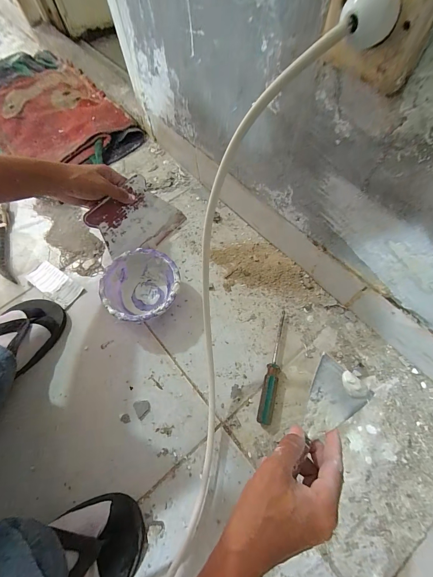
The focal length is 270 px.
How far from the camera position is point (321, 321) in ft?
1.528

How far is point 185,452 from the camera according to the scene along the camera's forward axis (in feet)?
1.280

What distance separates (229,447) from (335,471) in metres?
0.169

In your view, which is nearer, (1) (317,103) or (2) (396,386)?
(1) (317,103)

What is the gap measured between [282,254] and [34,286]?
470 mm

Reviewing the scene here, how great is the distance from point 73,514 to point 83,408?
130 millimetres

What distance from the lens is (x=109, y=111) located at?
68.0cm

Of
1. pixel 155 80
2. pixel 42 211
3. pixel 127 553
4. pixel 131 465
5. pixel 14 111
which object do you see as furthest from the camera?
pixel 14 111

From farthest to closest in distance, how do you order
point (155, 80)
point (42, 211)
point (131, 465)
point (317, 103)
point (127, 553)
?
point (42, 211) → point (155, 80) → point (131, 465) → point (127, 553) → point (317, 103)

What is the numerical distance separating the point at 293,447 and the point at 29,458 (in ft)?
1.249

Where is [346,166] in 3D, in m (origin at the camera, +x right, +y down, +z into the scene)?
(0.141, -0.132, 0.295)

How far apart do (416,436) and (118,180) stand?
0.618 meters

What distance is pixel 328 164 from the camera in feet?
1.020

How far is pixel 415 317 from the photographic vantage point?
1.188ft

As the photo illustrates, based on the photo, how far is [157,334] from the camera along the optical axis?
0.466 m

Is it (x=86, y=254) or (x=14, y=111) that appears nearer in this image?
(x=86, y=254)

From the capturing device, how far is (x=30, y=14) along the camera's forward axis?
2.735 feet

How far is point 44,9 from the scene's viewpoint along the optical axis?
82.8 centimetres

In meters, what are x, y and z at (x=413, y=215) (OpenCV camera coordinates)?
(0.194, -0.072, 0.269)

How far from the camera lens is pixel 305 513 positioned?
0.756 feet

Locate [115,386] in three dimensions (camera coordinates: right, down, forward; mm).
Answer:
(-161, 154, 430)

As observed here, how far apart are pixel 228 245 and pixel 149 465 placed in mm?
389

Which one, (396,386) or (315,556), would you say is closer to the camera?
(315,556)
